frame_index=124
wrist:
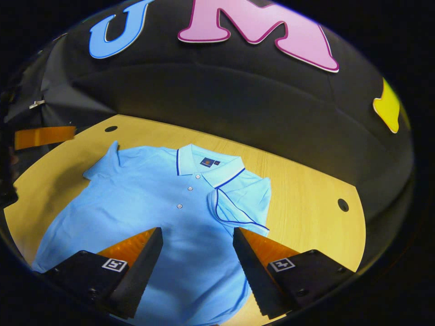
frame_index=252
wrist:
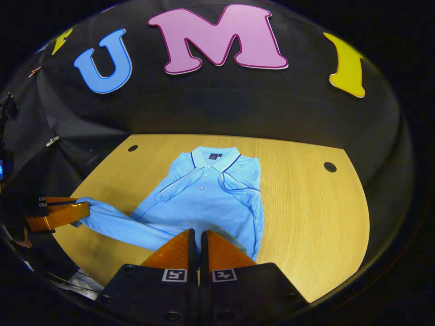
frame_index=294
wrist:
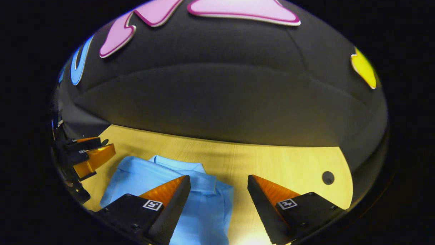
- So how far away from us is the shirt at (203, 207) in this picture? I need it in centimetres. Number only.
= 15.4
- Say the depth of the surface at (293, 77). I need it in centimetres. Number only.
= 12.9
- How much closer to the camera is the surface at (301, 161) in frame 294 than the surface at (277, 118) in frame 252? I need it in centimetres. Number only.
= 23.6
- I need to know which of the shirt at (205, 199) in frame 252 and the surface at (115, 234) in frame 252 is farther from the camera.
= shirt at (205, 199) in frame 252
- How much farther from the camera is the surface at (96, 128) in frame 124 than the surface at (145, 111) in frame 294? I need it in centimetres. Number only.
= 17.4
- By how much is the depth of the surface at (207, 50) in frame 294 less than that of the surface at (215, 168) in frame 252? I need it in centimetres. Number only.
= 31.8
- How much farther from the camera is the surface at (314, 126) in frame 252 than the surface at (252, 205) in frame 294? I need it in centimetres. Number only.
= 27.0
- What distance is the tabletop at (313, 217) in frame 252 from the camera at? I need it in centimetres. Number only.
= 27.0
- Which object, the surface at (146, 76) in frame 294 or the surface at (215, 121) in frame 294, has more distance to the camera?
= surface at (215, 121) in frame 294
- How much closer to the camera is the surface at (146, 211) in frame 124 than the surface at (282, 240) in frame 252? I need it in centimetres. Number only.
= 4.2
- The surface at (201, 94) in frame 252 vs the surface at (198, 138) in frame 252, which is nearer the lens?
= surface at (201, 94) in frame 252
